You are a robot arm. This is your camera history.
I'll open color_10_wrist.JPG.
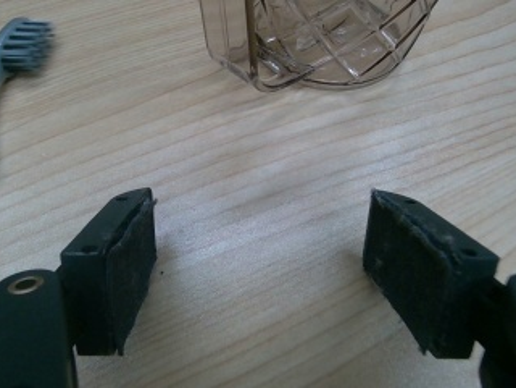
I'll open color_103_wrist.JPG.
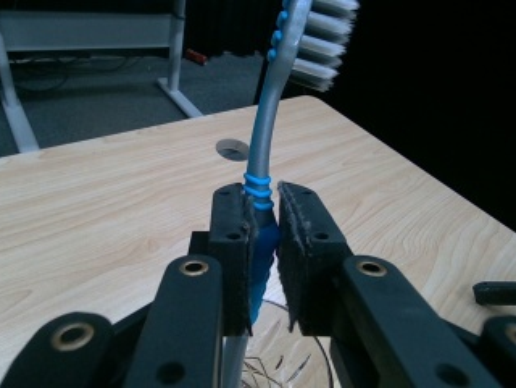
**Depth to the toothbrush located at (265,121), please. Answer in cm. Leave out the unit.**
9.5

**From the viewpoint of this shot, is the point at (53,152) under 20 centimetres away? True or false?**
false

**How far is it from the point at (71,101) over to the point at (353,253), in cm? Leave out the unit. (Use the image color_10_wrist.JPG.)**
11.8

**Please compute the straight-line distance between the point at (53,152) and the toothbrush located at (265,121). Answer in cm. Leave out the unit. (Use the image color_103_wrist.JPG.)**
36.3

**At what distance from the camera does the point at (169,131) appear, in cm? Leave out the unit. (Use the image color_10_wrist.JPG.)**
12.8

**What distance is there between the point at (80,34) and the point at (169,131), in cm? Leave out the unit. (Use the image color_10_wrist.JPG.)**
7.2

